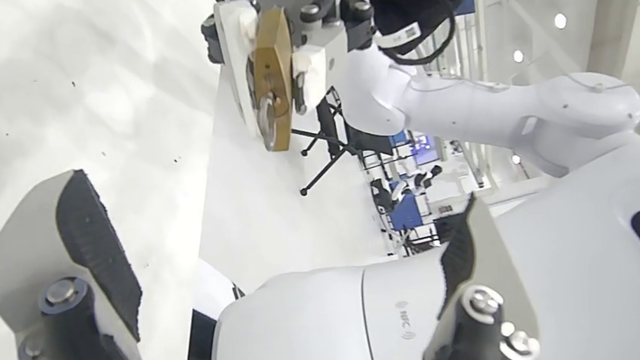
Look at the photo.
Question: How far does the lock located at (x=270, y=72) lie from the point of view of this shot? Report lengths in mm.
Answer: Somewhere near 130 mm.

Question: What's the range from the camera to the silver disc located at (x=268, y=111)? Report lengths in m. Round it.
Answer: Roughly 0.14 m.

